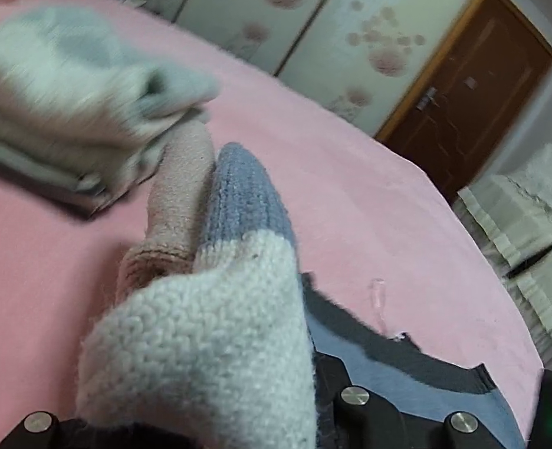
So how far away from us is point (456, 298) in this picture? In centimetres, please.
54.8 centimetres
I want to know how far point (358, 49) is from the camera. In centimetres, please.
189.3 centimetres
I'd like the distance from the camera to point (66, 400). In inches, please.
5.8 inches
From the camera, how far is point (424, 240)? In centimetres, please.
69.6 centimetres
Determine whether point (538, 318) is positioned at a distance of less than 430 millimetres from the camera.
no
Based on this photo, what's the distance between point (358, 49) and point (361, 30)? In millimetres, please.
116 millimetres
